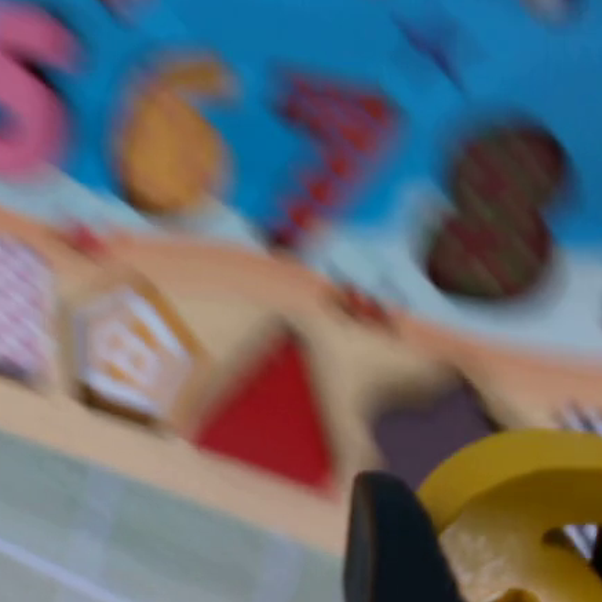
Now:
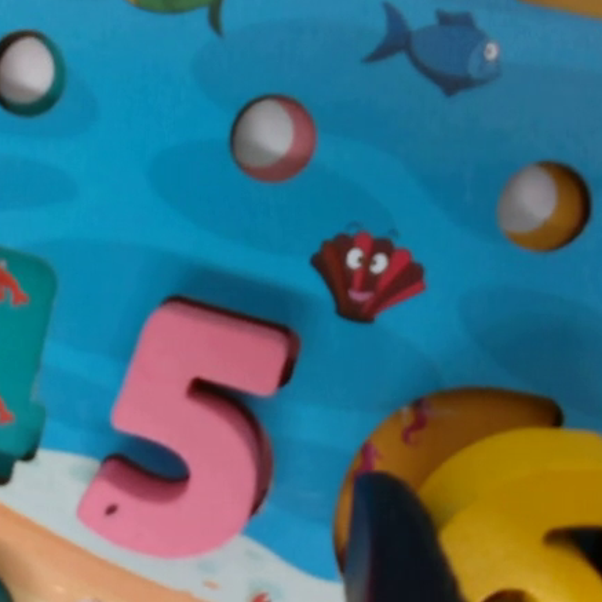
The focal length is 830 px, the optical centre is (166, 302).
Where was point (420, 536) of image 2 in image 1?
on the gripper
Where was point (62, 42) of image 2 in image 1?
out of view
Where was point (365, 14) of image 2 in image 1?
out of view
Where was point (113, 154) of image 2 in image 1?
out of view
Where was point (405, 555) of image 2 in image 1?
on the gripper
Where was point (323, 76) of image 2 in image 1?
out of view
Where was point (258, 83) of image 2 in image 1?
out of view
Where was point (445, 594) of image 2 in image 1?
on the gripper
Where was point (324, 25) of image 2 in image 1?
out of view
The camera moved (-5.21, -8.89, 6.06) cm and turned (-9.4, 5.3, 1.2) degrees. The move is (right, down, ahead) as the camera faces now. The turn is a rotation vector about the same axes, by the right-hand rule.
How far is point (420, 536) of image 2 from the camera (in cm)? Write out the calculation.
Same point in image 1: it moves with the camera, so can't triangulate
Depth ≈ 9.3 cm
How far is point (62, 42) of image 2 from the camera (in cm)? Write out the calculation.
Same point in image 1: out of view, so can't triangulate
Depth ≈ 10.6 cm
